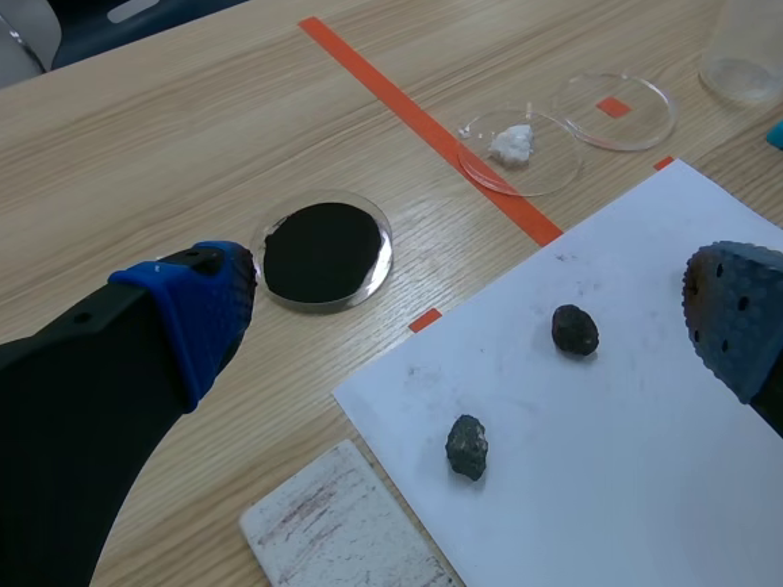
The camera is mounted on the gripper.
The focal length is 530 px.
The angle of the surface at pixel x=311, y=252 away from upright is 89 deg.
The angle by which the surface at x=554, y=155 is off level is 1 deg.
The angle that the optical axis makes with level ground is 57 deg.
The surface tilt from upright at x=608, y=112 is 90 deg.
